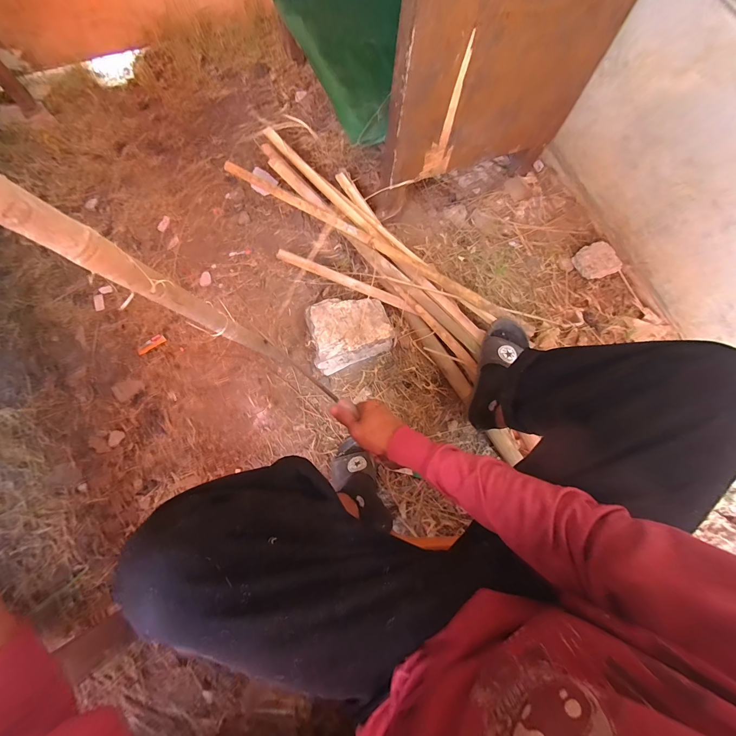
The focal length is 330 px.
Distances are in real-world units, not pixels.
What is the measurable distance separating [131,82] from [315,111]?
0.668 meters

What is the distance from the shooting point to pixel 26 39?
3.638 feet

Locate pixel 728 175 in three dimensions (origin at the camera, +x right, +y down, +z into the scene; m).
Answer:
(0.722, -0.385, 0.658)

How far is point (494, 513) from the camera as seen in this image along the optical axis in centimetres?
35.6

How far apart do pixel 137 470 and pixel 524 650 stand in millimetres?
857

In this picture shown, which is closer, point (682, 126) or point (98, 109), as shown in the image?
point (682, 126)

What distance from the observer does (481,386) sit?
2.309 feet

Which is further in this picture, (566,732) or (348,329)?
(348,329)

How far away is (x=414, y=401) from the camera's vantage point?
842 mm

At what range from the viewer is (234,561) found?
273 mm

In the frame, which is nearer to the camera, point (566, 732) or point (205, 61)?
point (566, 732)

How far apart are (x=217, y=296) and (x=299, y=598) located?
2.711 ft

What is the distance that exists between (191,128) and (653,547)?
149.3 centimetres

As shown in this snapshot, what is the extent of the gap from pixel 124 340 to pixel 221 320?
0.642 m

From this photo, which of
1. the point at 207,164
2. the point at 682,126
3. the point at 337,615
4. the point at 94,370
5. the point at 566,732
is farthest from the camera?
the point at 207,164

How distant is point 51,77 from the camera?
3.674 ft

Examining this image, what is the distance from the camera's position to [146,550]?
0.261 metres

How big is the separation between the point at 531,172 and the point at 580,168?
0.453 feet

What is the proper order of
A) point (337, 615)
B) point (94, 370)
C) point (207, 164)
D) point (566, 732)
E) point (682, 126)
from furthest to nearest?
point (207, 164) > point (94, 370) > point (682, 126) > point (337, 615) > point (566, 732)

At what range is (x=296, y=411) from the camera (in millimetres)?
838

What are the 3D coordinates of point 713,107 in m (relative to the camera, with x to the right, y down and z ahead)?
(0.690, -0.520, 0.656)

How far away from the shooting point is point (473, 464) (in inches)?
14.97

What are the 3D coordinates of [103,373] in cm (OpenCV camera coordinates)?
(-69.3, 1.5, 86.3)
